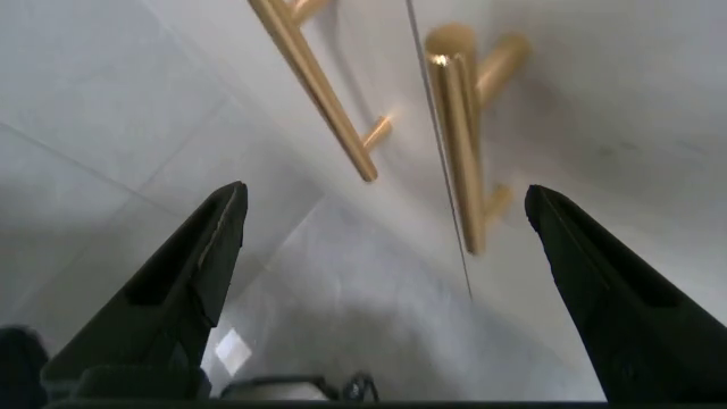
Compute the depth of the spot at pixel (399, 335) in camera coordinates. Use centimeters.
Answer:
76.3
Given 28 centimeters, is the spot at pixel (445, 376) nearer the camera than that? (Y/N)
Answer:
N
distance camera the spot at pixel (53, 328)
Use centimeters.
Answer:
60.1
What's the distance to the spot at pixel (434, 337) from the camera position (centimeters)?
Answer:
73.5
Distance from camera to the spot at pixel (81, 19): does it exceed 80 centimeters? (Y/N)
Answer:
N
